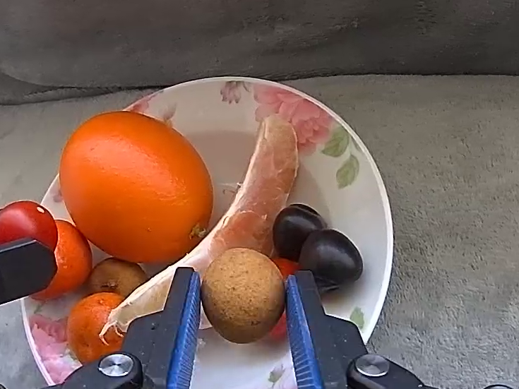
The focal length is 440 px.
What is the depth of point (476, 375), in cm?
14.4
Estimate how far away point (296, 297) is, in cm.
10.8
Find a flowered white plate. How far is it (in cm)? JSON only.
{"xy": [368, 178], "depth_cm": 17.2}
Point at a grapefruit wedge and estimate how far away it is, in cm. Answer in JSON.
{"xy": [250, 192], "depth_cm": 17.7}
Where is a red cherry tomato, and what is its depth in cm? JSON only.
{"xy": [22, 222], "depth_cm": 13.7}
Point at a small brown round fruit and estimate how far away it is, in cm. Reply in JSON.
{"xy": [242, 305], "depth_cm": 11.5}
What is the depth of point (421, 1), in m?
0.183
